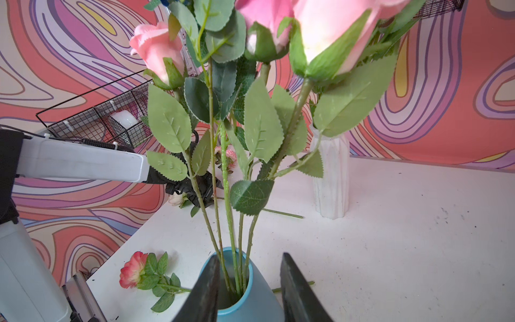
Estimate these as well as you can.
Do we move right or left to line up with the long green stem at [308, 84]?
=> right
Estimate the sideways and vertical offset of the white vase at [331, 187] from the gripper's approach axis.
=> 19.0 centimetres right, 15.0 centimetres down
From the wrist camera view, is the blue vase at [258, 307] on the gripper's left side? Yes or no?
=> no
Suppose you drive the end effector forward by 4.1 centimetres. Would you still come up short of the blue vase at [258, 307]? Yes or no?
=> yes
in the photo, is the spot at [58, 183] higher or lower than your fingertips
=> higher
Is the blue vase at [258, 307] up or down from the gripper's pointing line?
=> down
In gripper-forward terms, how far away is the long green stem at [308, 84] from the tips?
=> 6.2 centimetres
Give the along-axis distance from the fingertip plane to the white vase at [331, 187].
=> 28.8 centimetres
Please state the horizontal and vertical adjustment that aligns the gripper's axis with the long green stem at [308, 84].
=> 3.7 centimetres right, 7.7 centimetres up
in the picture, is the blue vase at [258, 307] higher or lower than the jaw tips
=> lower
